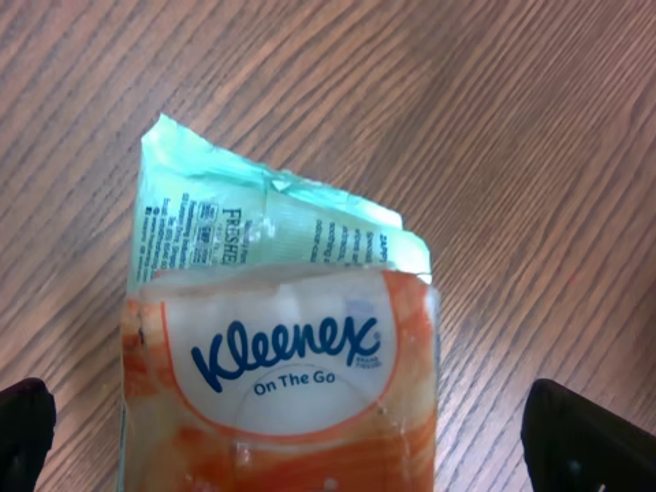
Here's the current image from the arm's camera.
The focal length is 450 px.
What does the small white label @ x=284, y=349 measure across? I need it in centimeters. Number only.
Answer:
2.4
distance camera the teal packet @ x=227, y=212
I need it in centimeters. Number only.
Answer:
9.8
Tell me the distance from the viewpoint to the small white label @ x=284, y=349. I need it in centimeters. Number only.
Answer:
7.2
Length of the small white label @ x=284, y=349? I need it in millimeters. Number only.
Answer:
36
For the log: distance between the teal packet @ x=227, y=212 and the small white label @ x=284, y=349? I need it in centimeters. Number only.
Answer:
3.8
